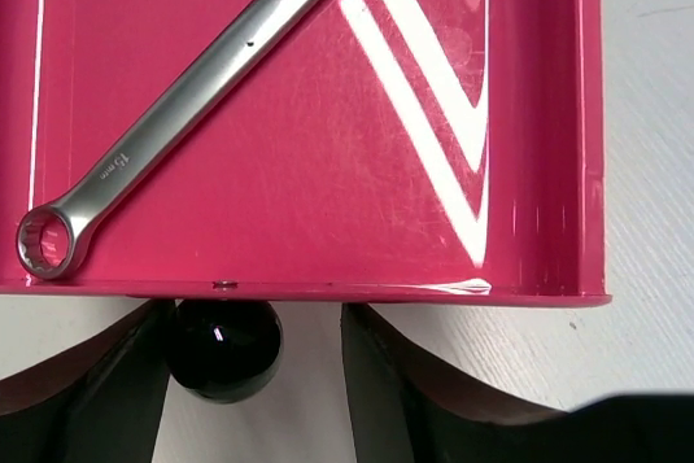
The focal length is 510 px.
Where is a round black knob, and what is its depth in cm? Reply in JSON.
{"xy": [225, 349], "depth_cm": 12.8}
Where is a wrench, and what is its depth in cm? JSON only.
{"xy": [69, 217], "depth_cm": 14.7}
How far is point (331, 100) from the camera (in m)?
0.142
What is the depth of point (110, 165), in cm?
14.7
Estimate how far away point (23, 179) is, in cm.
15.7
